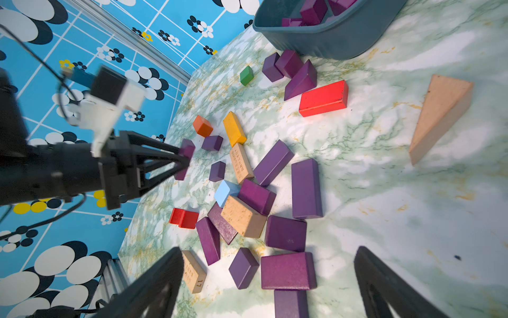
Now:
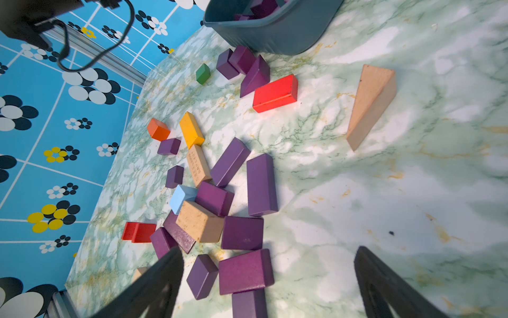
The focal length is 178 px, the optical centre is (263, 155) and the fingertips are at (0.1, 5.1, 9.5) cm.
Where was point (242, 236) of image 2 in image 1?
[285, 236]
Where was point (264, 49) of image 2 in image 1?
[312, 53]
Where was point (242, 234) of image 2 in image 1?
[285, 235]
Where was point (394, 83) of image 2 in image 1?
[470, 96]
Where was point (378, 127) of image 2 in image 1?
[444, 142]
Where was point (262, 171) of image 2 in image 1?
[307, 176]
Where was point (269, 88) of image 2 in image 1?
[317, 93]
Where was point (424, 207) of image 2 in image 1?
[500, 234]
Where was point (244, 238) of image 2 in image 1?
[287, 238]
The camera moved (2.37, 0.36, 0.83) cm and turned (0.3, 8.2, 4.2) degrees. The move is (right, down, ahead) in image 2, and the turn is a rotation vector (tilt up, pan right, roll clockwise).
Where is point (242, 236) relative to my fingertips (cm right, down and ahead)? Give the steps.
Match in image 1: (285, 236)
Lens distortion: small
Corrected for the turn = (285, 236) rotated by (-0.3, -8.2, -4.2) degrees = (265, 235)
Parallax in x = 265 - 242 = 23 px
Pixels from centre = 265 - 263 = 2 px
Depth = (focal length * move right - pixels from centre * move ahead) / parallax = (178 * 2.37 - 2 * 0.83) / 23 = (421.86 - 1.66) / 23 = 420.2 / 23 = 18.3 cm
Right of the camera ~ -2.2 cm
Down from the camera ~ 7.8 cm
From the fingertips = (right, down, depth) - fingertips = (-2.2, 7.8, 18.3) - (0.1, 5.1, 9.5) = (-2.3, 2.7, 8.8) cm
Between the fingers? no
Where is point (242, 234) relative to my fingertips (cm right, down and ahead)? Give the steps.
Match in image 1: (285, 235)
Lens distortion: small
Corrected for the turn = (285, 235) rotated by (-0.3, -8.2, -4.2) degrees = (265, 234)
Parallax in x = 265 - 242 = 23 px
Pixels from centre = 265 - 263 = 2 px
Depth = (focal length * move right - pixels from centre * move ahead) / parallax = (178 * 2.37 - 2 * 0.83) / 23 = (421.86 - 1.66) / 23 = 420.2 / 23 = 18.3 cm
Right of the camera ~ -2.2 cm
Down from the camera ~ 7.6 cm
From the fingertips = (right, down, depth) - fingertips = (-2.2, 7.6, 18.3) - (0.1, 5.1, 9.5) = (-2.3, 2.5, 8.8) cm
Between the fingers? no
